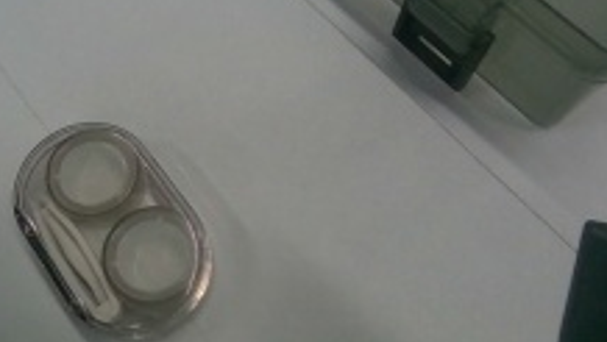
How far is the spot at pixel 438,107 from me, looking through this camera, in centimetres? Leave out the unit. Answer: 19.0
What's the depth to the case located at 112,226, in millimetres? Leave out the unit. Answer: 154
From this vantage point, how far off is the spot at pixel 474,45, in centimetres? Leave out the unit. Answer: 16.7
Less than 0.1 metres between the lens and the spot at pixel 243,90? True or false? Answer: False
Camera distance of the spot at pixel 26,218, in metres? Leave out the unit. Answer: 0.155
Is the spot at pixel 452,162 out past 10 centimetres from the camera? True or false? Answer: True
